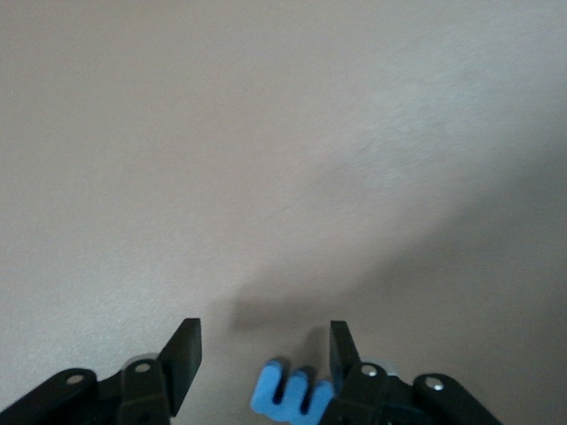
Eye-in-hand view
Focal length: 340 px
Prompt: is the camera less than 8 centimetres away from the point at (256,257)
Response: nope

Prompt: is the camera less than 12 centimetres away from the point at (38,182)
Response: nope

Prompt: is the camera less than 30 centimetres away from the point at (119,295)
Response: yep

